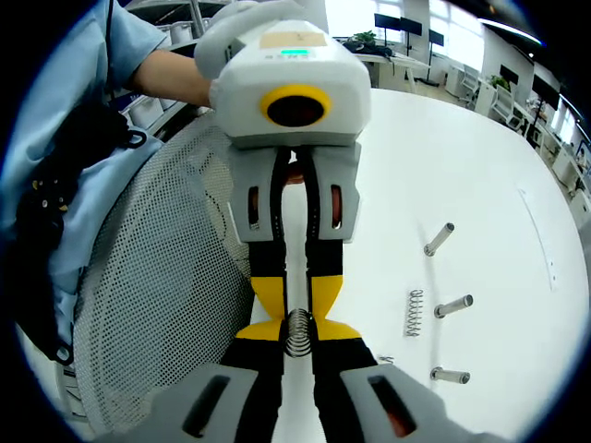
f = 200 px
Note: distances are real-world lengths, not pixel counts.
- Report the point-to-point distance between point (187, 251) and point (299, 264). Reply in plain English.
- My estimate is 135 mm.
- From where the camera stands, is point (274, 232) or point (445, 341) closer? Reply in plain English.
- It looks like point (274, 232) is nearer.
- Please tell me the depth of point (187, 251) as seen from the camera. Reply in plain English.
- Roughly 201 mm.
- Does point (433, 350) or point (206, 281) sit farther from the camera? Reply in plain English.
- Looks like point (206, 281).
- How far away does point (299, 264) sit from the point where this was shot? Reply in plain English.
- 231 mm.
